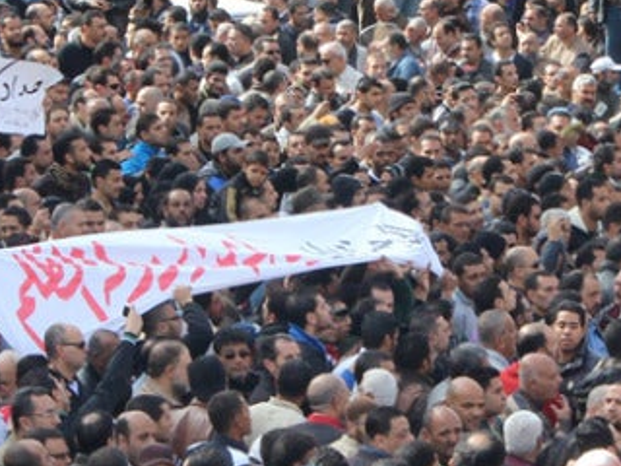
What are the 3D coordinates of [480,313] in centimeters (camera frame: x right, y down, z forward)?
(88, 42, 1397)

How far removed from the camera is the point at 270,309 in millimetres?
13437

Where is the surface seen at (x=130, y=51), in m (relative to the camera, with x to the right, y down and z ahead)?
(-1.26, -1.28, 18.86)

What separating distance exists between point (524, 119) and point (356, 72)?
1.96 m

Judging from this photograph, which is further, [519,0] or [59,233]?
[519,0]

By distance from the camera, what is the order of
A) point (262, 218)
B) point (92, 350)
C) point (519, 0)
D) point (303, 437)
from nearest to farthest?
point (303, 437), point (92, 350), point (262, 218), point (519, 0)

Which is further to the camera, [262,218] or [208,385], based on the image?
[262,218]

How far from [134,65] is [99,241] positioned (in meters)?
5.00

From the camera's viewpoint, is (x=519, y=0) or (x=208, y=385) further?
(x=519, y=0)

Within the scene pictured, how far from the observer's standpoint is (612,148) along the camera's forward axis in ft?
55.5

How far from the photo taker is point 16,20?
18.5 meters

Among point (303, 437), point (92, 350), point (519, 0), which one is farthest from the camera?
point (519, 0)

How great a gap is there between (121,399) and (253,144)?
4501mm

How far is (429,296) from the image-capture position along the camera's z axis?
14.3 m

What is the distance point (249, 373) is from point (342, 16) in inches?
387

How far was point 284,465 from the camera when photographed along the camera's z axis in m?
10.1

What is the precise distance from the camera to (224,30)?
19.4 meters

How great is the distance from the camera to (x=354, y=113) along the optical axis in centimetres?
1748

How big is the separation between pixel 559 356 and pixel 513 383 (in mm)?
792

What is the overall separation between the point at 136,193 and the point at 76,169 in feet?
1.31

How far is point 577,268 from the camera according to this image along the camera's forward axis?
14795 mm

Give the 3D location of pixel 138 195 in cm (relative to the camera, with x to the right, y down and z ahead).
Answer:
(-100, -22, 1556)

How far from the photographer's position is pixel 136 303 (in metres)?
13.0
